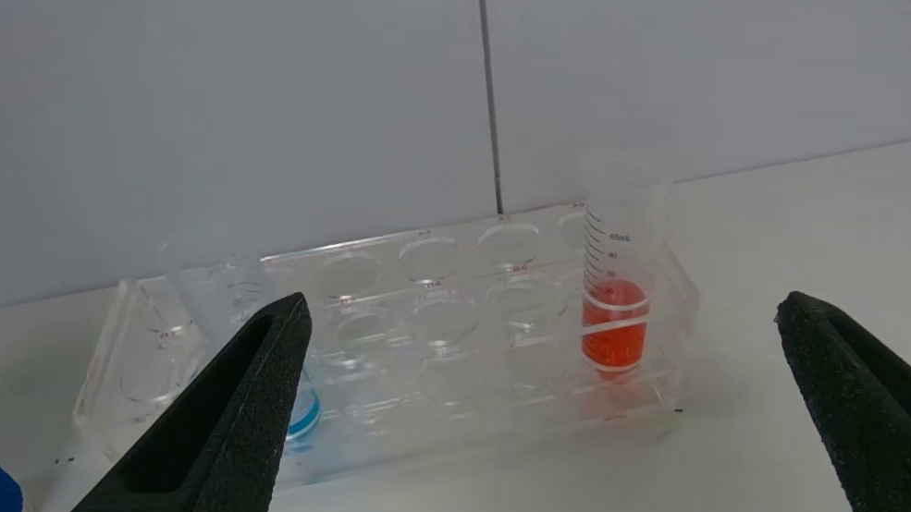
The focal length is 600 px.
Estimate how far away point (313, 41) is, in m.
0.303
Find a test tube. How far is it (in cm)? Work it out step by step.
Position in the image: (626, 278)
Edges: (585, 265), (657, 265)
Size in the image = 657 - 585 = 72 px
Actual size: about 2.7 cm
Distance from the camera = focal length * actual size / size in the image = 600 * 2.7 / 72 = 22.5 cm
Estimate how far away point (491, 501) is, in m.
0.268
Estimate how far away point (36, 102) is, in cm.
29.8
